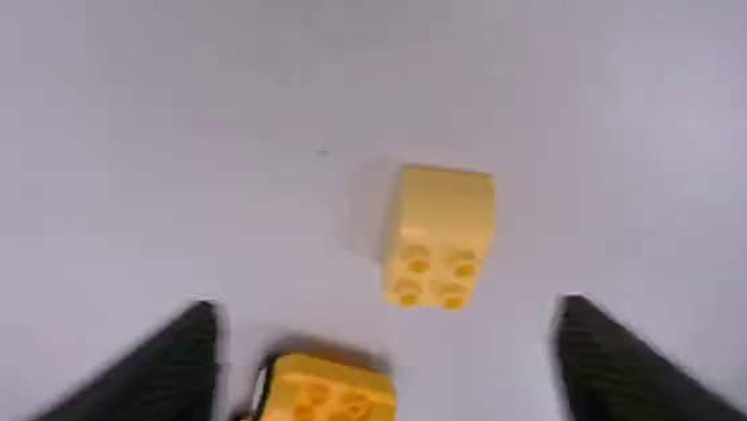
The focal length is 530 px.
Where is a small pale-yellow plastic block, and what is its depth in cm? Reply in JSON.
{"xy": [441, 237], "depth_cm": 17.0}
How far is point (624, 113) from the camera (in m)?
0.172
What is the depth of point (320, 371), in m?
0.210
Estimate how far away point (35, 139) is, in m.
0.160
